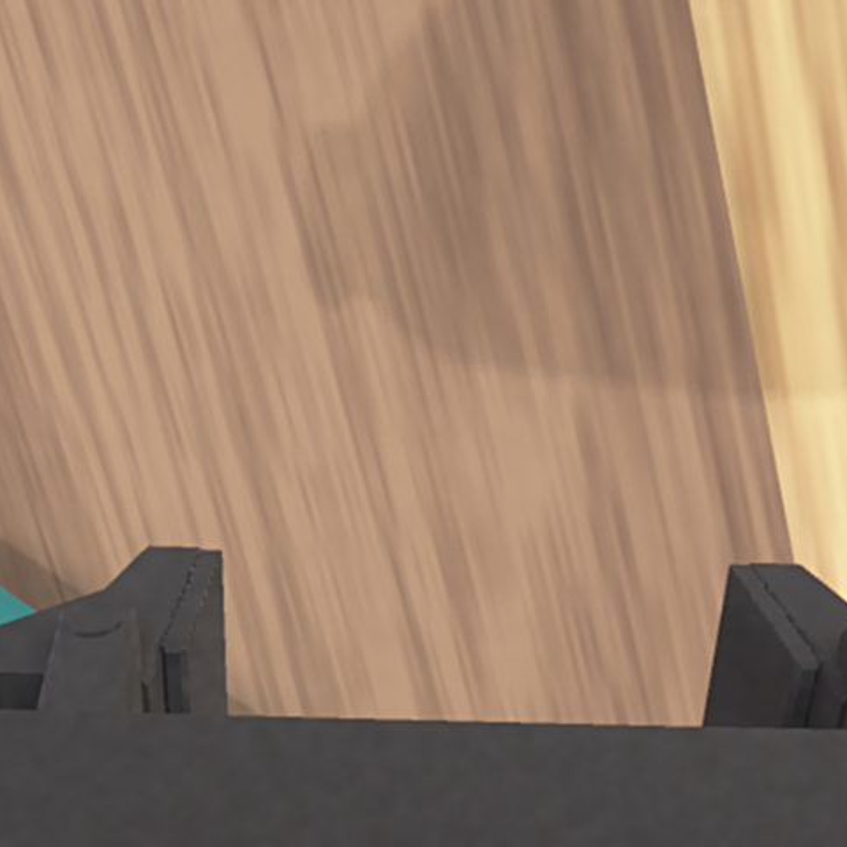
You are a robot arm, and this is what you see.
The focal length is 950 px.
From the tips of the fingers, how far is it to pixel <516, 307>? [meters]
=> Approx. 0.095 meters
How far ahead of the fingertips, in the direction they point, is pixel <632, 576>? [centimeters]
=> Approx. 8.2 centimeters
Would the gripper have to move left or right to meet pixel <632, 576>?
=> Right
